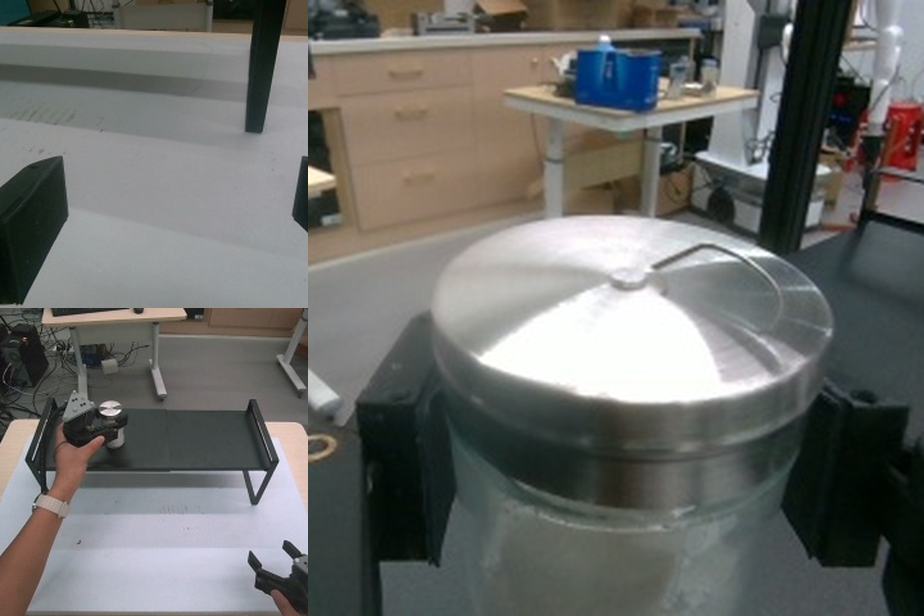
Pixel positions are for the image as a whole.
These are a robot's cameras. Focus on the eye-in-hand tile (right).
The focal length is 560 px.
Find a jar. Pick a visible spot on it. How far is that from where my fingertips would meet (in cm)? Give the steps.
Where the fingertips would meet: at (595, 345), depth ≈ 11.4 cm
Jar: at (632, 424), depth ≈ 6.5 cm
Forward = object depth - fingertip depth = 6.5 - 11.4 = -4.9 cm
Right of the fingertips ≈ 0.0 cm
Down from the fingertips ≈ 0.6 cm
Total distance = √(forward² + right² + down²) = √((-4.9)² + 0.0² + 0.6²) = 4.9 cm
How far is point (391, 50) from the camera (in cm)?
210.3
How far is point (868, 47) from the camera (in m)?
3.180
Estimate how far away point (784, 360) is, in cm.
7.0
